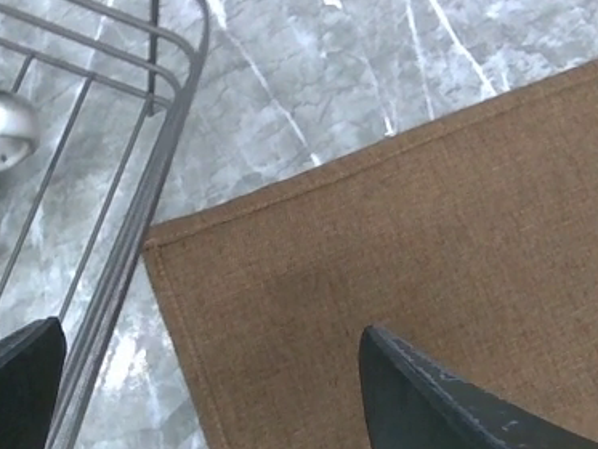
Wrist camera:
[request] Which of pixel column 29, row 340 and pixel column 220, row 249 is at the front, depth-wise?
[reply] Pixel column 29, row 340.
[request] From this vantage point, how far off is pixel column 220, row 222 (cm)?
[reply] ~30.5 centimeters.
[request] Depth reading at pixel column 351, row 252 (cm)?
[reply] ~31.2 centimeters.
[request] distance from camera to pixel column 297, row 433 (cm)?
[reply] ~29.4 centimeters.
[request] Can you tell how far pixel column 348, row 214 is from the camera (cm)?
[reply] ~31.5 centimeters.
